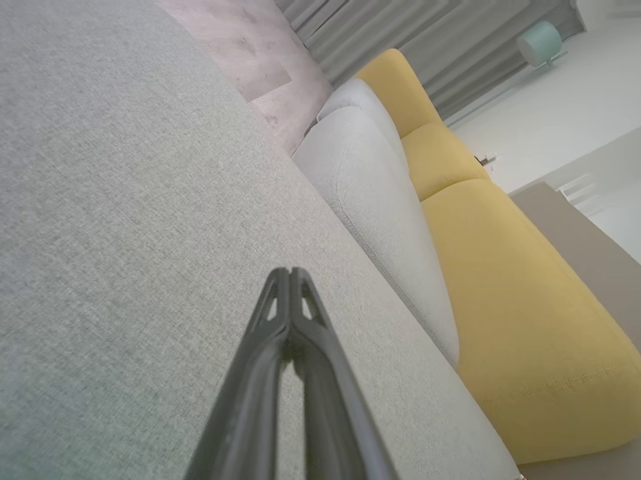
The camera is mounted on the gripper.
Find which of point <165, 151> and point <108, 155> lies farther from the camera.
Answer:
Point <165, 151>
Point <125, 91> vs point <582, 331>, which is nearer the lens?
Answer:
Point <125, 91>
Say the depth of point <615, 287>.
Answer:
Roughly 43.4 inches
Depth reading at point <384, 117>?
Answer:
Roughly 83.2 inches
Camera-to-point <181, 80> range?
Answer:
Roughly 10.6 inches
